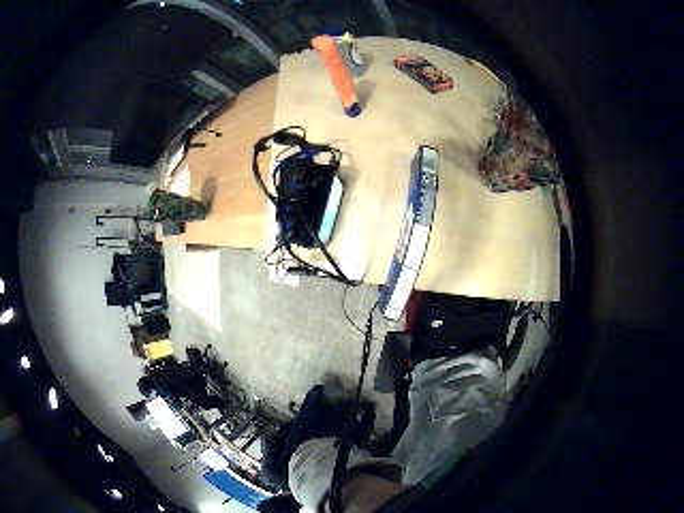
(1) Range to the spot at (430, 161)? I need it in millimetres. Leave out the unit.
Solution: 176
